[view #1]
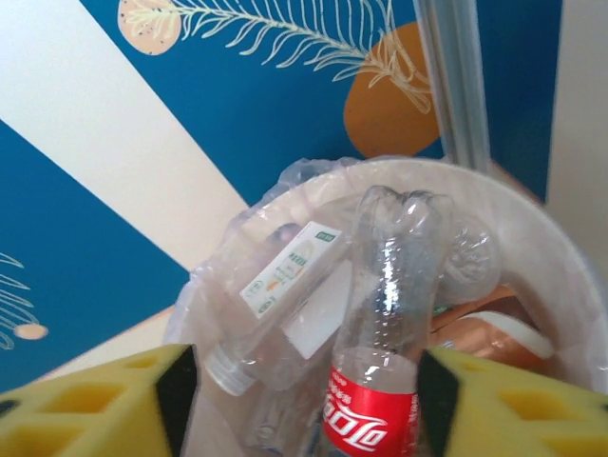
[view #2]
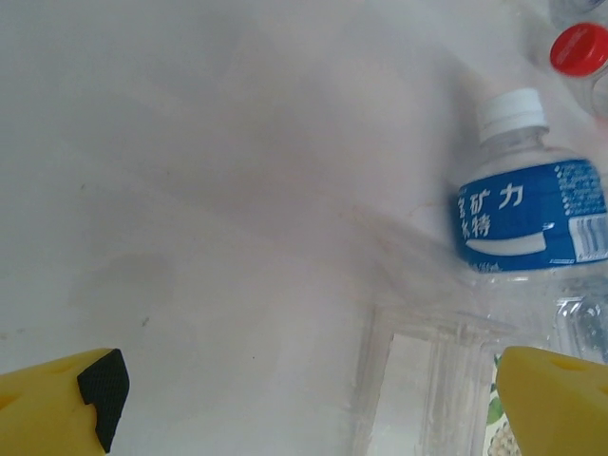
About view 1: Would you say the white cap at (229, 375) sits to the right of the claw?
Nope.
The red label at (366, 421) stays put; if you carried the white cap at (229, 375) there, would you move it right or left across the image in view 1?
right
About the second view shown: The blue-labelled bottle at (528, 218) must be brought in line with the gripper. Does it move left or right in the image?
left
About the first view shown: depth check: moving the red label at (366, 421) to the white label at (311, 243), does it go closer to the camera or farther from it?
farther
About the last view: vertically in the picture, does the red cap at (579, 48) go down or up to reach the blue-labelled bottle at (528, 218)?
down
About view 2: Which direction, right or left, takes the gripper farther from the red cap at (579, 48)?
left
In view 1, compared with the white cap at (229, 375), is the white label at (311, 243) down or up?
up
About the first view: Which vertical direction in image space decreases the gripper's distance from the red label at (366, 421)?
down
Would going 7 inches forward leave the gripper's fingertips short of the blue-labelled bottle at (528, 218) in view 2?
Nope.
